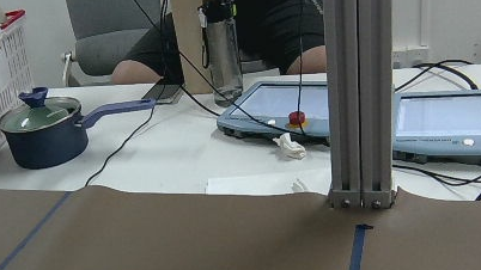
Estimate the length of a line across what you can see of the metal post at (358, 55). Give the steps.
Actual span: about 5.8 cm
Edge pixels: (327, 55), (391, 55)
Span in pixels = 391 - 327 = 64 px
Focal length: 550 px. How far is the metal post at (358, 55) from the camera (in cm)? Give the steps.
Distance from the camera = focal length * actual span / span in pixels = 550 * 5.8 / 64 = 49.8 cm
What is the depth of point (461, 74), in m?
1.098
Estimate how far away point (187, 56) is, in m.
1.259
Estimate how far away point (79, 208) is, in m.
0.745
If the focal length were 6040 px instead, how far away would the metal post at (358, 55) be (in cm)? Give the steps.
Distance from the camera = focal length * actual span / span in pixels = 6040 * 5.8 / 64 = 547.4 cm
